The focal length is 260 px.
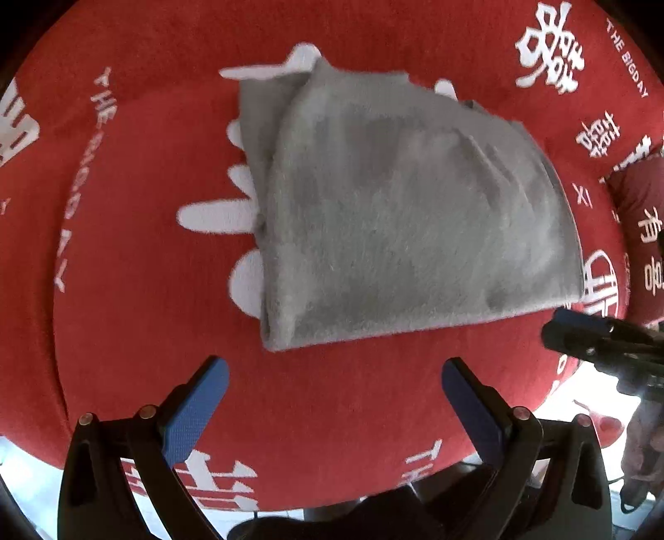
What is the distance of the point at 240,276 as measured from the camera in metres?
0.175

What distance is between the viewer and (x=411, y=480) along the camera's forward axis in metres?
0.216

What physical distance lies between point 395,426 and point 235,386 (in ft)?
0.450

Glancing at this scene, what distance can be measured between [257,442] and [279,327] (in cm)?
10.3

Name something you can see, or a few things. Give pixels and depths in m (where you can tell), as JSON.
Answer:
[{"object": "grey folded garment", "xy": [399, 224], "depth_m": 0.176}, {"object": "dark red cushion", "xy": [639, 200]}]

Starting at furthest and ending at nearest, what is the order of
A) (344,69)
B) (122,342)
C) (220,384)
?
(344,69), (122,342), (220,384)

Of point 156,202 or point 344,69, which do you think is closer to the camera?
point 156,202

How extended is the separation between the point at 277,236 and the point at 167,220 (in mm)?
105

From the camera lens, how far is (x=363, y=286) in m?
0.169

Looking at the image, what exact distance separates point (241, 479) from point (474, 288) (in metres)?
0.261

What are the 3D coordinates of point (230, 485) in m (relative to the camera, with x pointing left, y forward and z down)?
(0.092, 0.160, 0.180)

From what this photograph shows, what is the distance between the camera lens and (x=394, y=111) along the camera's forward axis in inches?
7.85

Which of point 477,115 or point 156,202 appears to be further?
point 477,115

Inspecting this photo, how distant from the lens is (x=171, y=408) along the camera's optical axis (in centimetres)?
6.5

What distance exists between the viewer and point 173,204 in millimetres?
173

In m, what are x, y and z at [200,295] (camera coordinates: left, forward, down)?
(0.097, 0.169, 0.009)

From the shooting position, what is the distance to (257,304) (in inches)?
6.90

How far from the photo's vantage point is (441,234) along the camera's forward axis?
0.613ft
